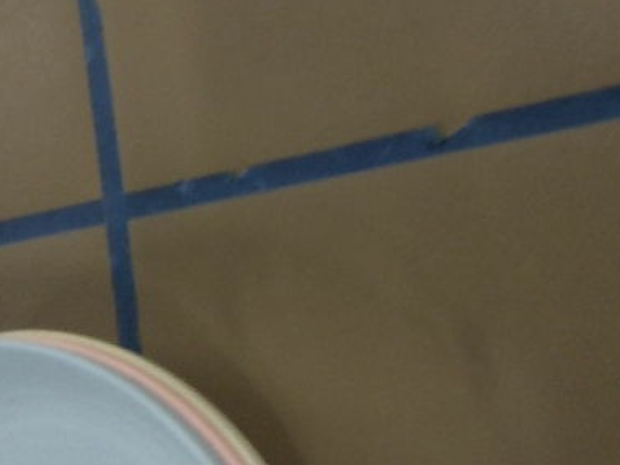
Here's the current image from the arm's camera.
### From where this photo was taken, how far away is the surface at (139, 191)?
Estimated at 28.1 cm.

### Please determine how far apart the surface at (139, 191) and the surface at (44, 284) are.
About 5.6 cm.

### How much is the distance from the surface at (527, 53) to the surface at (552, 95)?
~1.5 cm

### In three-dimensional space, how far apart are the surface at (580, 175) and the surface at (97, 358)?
Just about 16.1 cm.

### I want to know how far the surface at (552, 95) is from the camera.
Roughly 22.6 cm.

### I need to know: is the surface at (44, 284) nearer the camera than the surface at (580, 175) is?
no

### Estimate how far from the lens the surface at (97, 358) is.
Its depth is about 24.6 cm.

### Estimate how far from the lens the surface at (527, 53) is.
Approximately 22.8 cm.

